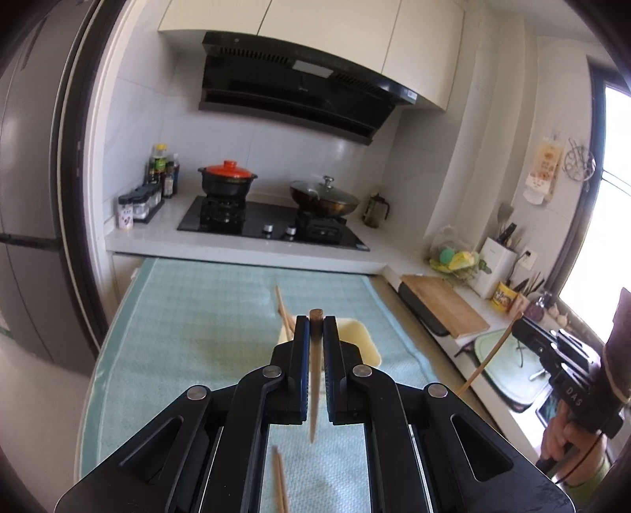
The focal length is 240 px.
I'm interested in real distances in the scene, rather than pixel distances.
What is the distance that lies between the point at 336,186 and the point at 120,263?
111.8 cm

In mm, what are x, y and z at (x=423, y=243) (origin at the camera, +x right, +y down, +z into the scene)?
(501, -80, 1033)

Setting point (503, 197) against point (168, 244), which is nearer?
point (168, 244)

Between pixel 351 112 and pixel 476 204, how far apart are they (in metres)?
0.720

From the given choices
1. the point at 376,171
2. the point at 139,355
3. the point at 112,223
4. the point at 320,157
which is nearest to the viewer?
the point at 139,355

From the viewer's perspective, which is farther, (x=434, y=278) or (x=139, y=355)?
(x=434, y=278)

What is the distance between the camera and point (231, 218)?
35.31 inches

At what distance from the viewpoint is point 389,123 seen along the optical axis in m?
1.188

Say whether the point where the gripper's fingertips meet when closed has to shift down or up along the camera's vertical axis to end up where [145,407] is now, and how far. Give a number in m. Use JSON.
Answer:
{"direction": "down", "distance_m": 0.212}

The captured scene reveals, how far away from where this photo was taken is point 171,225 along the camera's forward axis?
0.740 meters

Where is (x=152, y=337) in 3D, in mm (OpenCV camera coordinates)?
(-342, 161, 416)

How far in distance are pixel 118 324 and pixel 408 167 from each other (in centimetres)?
133.3

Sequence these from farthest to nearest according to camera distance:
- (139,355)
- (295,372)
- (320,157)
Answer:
(320,157) → (139,355) → (295,372)

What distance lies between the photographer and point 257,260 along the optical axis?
758 mm

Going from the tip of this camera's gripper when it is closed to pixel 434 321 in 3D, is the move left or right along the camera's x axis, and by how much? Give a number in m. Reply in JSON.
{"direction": "right", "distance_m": 0.361}

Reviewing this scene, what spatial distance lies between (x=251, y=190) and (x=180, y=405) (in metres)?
1.251

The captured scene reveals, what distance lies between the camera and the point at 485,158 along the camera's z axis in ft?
2.766

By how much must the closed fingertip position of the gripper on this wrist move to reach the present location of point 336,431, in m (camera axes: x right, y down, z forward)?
(0.042, 0.269, 0.228)

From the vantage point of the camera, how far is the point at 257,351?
48.3cm

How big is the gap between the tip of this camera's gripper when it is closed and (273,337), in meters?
0.437

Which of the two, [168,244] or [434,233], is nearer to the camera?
[168,244]

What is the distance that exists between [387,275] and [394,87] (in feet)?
2.538

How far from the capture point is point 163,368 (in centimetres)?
36.6

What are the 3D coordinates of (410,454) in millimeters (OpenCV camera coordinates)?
(21, 43, 38)

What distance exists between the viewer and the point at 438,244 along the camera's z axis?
3.253ft

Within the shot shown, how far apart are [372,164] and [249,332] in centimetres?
116.0

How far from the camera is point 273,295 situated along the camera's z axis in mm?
670
